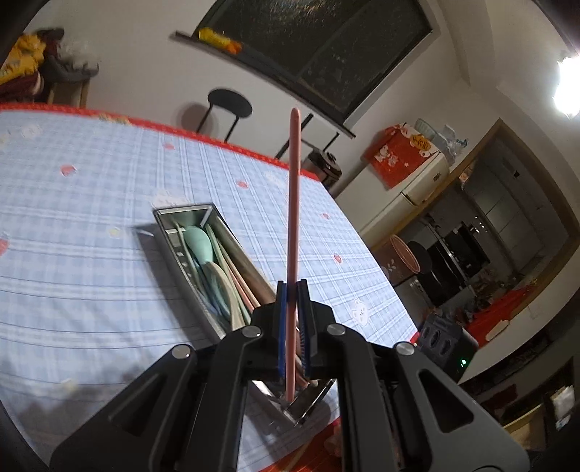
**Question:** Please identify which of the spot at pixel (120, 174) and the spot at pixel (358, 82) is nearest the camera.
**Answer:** the spot at pixel (120, 174)

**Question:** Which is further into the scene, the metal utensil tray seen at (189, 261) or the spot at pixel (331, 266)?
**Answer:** the spot at pixel (331, 266)

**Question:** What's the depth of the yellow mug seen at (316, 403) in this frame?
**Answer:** no yellow mug in view

